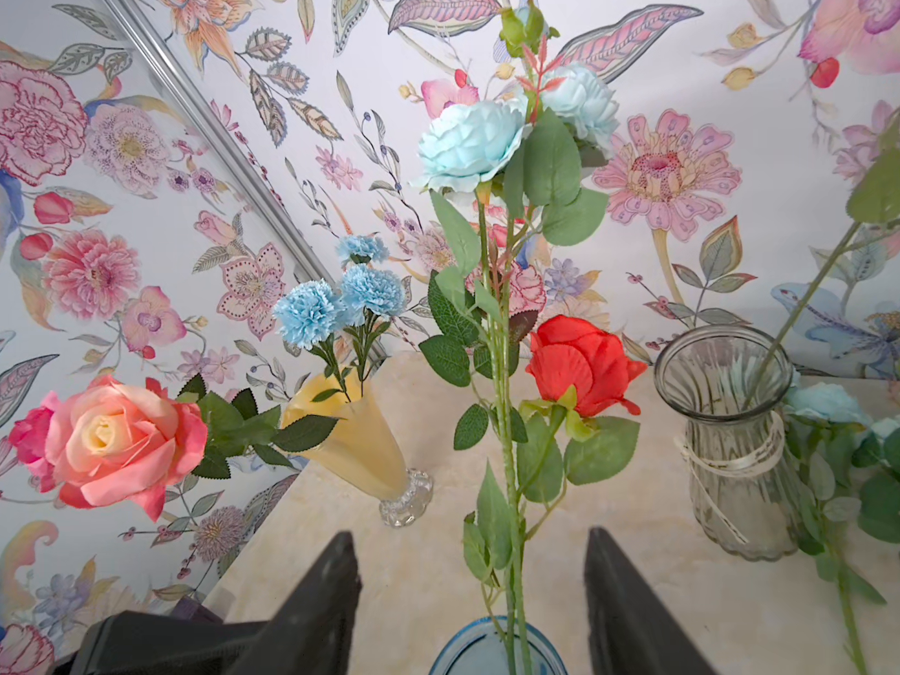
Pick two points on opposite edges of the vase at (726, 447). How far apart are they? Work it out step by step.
Physical span: about 22.2 cm
Opposite edges: (721, 325), (731, 553)
Span in the image = sqrt((731 - 721)^2 + (553 - 325)^2) = 228 px
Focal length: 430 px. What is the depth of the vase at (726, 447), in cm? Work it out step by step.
Distance from the camera = focal length * physical span / span in the image = 430 * 22.2 / 228 = 41.9 cm
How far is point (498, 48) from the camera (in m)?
0.477
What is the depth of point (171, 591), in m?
0.767
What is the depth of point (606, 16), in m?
0.411
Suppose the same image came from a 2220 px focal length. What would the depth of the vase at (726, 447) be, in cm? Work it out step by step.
Distance from the camera = focal length * physical span / span in the image = 2220 * 22.2 / 228 = 216.2 cm
